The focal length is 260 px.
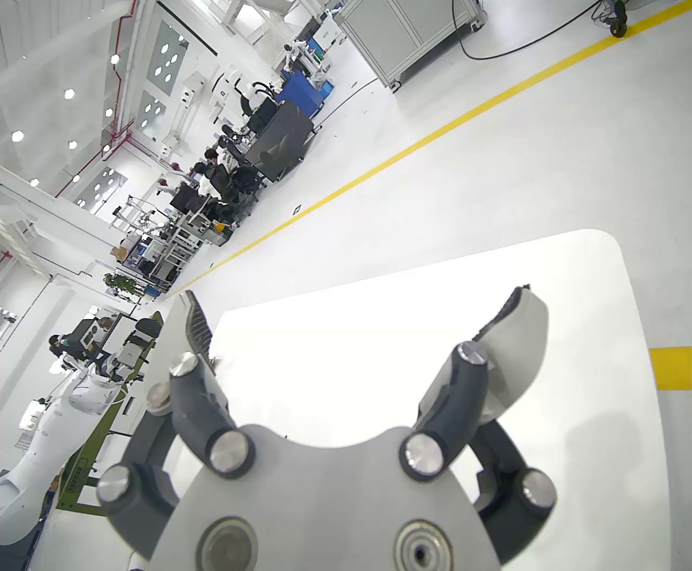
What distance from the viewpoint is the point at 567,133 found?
38.81 inches

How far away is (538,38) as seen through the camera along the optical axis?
1.43 m

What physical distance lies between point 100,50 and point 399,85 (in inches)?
250.04

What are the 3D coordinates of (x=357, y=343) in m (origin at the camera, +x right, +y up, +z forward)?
(0.027, -0.109, 0.416)

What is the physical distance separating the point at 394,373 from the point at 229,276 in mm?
2906

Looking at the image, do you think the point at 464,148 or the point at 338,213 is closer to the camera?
the point at 464,148

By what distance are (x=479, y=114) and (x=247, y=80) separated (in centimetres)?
272.4

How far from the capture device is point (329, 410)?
39.0 cm

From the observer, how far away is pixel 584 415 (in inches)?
7.54

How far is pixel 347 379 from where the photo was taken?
0.40m

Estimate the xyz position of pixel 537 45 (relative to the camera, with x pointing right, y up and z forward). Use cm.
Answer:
(120.7, 140.1, 140.1)

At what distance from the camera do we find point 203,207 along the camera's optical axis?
3394 mm

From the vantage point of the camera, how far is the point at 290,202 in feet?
9.21

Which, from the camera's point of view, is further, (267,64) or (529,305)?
(267,64)

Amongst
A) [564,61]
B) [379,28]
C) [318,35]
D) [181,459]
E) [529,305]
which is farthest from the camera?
[318,35]

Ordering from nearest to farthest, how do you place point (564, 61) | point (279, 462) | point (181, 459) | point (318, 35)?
point (279, 462)
point (181, 459)
point (564, 61)
point (318, 35)

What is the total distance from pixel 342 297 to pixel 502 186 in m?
1.02

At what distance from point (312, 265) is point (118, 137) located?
293.16 inches

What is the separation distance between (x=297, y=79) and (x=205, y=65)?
392.9 centimetres

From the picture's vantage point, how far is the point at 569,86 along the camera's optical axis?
1.09 metres

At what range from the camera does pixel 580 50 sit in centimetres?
114.0

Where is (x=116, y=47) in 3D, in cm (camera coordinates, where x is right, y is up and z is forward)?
(-481.5, 492.3, 491.4)

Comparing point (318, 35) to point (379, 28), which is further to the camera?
point (318, 35)
